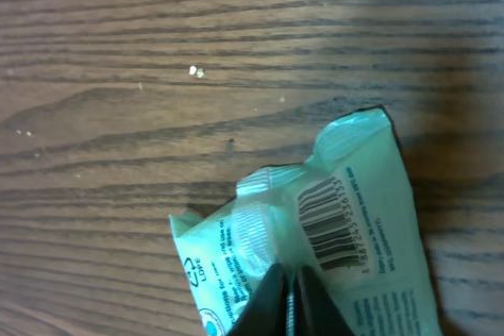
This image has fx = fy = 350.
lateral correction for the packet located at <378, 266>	2.4 centimeters right
